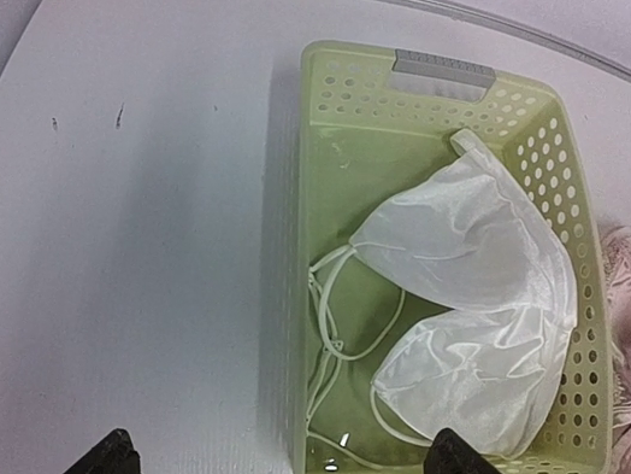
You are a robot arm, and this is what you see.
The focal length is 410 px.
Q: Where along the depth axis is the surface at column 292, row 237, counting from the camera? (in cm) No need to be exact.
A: 30 centimetres
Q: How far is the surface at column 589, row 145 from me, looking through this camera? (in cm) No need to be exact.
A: 38 centimetres
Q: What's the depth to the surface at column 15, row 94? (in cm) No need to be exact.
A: 30 centimetres
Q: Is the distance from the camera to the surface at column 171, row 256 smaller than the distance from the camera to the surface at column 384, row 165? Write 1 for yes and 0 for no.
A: 1
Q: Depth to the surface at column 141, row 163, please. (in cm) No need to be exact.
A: 30 centimetres
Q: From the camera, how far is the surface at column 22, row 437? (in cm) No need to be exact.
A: 22 centimetres
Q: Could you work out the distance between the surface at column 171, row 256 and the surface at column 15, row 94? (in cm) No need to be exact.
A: 23 centimetres
